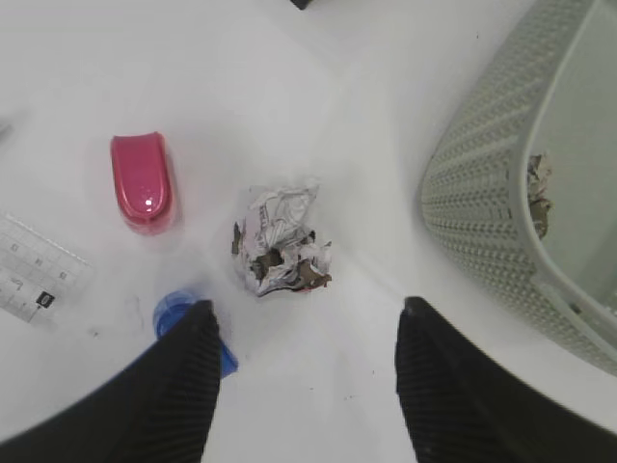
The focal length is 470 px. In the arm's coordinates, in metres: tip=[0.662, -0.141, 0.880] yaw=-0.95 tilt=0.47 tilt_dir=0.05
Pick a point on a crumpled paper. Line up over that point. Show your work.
Crumpled paper: pixel (281, 240)
Spot straight below the gripper: (255, 270)
Gap right in the picture ≈ 0.010 m
Gap up in the picture ≈ 0.012 m
Picture right, in the arm's axes = (cos(yaw), sin(yaw)) = (cos(-0.95), sin(-0.95)) = (0.582, -0.813)
Picture up, in the arm's axes = (-sin(yaw), cos(yaw)) = (0.813, 0.582)
Move = gap right * picture right + gap up * picture up = 0.010 * (0.582, -0.813) + 0.012 * (0.813, 0.582) = (0.016, -0.001) m
New position = tip + move = (0.662, -0.141) + (0.016, -0.001) = (0.678, -0.142) m
Distance to move = sqrt(0.016^2 + (-0.001)^2) = 0.016 m
Lined up before moving (within 0.02 m)? 0.016 < 0.02, so yes
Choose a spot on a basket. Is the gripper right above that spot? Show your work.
Basket: pixel (481, 175)
Spot straight below the gripper: (255, 270)
Gap right in the picture ≈ 0.070 m
Gap up in the picture ≈ 0.037 m
Picture right, in the arm's axes = (cos(yaw), sin(yaw)) = (cos(-0.95), sin(-0.95)) = (0.582, -0.813)
Picture up, in the arm's axes = (-sin(yaw), cos(yaw)) = (0.813, 0.582)
Move = gap right * picture right + gap up * picture up = 0.070 * (0.582, -0.813) + 0.037 * (0.813, 0.582) = (0.071, -0.035) m
New position = tip + move = (0.662, -0.141) + (0.071, -0.035) = (0.733, -0.176) m
Distance to move = sqrt(0.071^2 + (-0.035)^2) = 0.079 m
Lined up (within 0.02 m)? 0.079 >= 0.02, so no
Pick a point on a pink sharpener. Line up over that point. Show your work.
Pink sharpener: pixel (143, 180)
Spot straight below the gripper: (255, 270)
Gap right in the picture ≈ -0.042 m
Gap up in the picture ≈ 0.036 m
Picture right, in the arm's axes = (cos(yaw), sin(yaw)) = (cos(-0.95), sin(-0.95)) = (0.582, -0.813)
Picture up, in the arm's axes = (-sin(yaw), cos(yaw)) = (0.813, 0.582)
Move = gap right * picture right + gap up * picture up = -0.042 * (0.582, -0.813) + 0.036 * (0.813, 0.582) = (0.005, 0.055) m
New position = tip + move = (0.662, -0.141) + (0.005, 0.055) = (0.667, -0.086) m
Distance to move = sqrt(0.005^2 + 0.055^2) = 0.055 m
Lined up before moving (within 0.02 m)? 0.055 >= 0.02, so no
